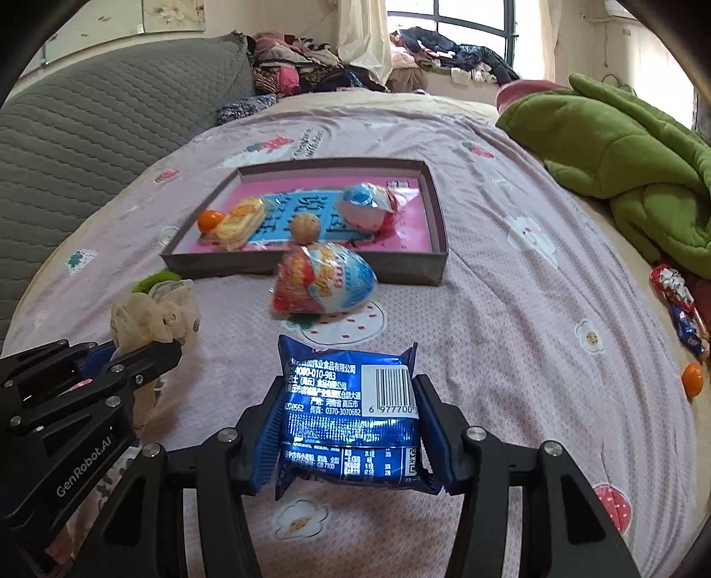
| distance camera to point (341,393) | 10 cm |
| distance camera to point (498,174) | 38 cm |
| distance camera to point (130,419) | 8 cm |
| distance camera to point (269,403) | 9 cm |
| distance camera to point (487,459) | 6 cm |
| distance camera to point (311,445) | 8 cm |
